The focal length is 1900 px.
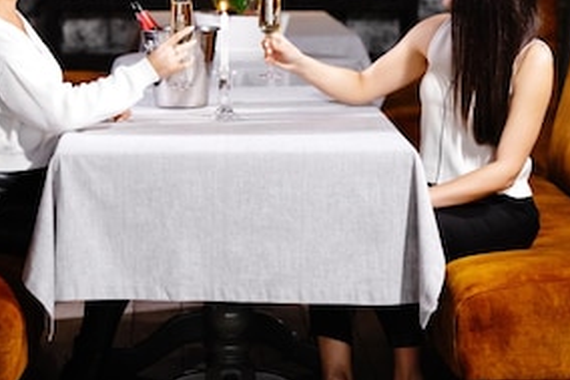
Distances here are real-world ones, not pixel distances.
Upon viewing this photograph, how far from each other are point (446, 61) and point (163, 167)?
0.82 m

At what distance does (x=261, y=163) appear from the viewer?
3.89m

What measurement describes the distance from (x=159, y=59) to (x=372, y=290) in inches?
27.2

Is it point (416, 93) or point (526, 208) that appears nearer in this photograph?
point (526, 208)

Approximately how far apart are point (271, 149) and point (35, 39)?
71 cm

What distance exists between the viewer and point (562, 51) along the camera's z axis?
29.9ft

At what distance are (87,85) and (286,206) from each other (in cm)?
53

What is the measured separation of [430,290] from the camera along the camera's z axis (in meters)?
3.90

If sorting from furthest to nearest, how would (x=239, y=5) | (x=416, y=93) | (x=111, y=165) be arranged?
(x=416, y=93) > (x=239, y=5) > (x=111, y=165)

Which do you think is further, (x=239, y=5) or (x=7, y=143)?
(x=239, y=5)

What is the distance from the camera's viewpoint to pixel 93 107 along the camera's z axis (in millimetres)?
4002

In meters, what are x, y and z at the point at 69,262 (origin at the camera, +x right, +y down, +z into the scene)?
(-0.45, 0.15, 3.91)

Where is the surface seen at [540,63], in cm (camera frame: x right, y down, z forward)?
(58, -29, 429)

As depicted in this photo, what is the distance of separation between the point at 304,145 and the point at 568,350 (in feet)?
2.33

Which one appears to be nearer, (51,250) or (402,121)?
(51,250)

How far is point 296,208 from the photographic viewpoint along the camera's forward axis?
3.90 m

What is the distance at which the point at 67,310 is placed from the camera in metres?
5.90

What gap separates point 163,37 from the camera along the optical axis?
172 inches

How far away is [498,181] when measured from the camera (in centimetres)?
428

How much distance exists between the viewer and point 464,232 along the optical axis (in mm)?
4301

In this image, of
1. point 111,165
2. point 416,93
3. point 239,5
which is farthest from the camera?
point 416,93

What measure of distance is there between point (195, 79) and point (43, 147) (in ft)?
1.38

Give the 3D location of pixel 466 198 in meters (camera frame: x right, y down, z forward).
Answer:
(0.41, 0.02, 4.29)
